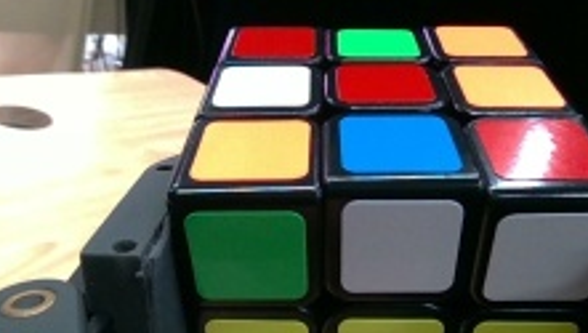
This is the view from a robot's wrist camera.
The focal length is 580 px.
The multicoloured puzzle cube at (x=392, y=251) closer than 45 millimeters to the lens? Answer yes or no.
no
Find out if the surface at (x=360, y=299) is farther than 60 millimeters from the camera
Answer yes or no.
yes
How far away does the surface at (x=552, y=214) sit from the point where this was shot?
76 millimeters
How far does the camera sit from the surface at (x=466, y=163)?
78 millimeters
